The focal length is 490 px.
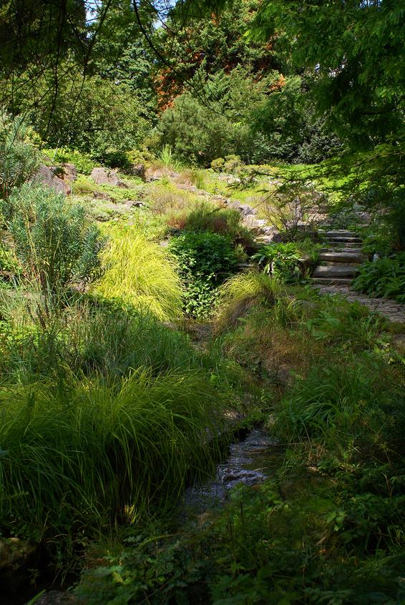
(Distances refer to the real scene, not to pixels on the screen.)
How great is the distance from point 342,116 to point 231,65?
51.2 ft

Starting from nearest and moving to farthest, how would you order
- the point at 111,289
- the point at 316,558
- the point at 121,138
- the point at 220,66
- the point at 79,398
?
1. the point at 316,558
2. the point at 79,398
3. the point at 111,289
4. the point at 121,138
5. the point at 220,66

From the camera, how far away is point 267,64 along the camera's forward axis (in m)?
18.8

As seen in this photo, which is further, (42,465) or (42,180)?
(42,180)

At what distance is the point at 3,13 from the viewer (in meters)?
2.16

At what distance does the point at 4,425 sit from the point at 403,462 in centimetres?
214

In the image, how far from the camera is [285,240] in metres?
8.82

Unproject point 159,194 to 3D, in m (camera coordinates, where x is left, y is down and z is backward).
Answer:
(0.92, -2.33, -10.69)

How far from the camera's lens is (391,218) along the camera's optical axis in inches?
264

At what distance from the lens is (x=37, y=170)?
859 cm

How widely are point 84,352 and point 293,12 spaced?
11.1 ft

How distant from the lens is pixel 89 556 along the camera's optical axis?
2.38 meters

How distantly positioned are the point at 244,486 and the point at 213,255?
16.5 ft

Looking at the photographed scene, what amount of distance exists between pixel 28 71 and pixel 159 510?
2.37 metres

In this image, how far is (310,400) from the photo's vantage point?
380cm

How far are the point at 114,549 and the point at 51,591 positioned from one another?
33cm

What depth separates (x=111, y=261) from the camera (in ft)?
22.4

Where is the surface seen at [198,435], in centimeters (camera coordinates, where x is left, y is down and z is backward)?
(3, 91, -339)

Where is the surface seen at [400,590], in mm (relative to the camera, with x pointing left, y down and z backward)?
(-552, 803, -1380)

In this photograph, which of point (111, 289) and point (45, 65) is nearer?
point (45, 65)

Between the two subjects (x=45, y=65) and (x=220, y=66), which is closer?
(x=45, y=65)

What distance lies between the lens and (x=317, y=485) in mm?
2820

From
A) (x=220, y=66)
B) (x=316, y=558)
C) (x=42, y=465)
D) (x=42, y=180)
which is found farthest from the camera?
(x=220, y=66)
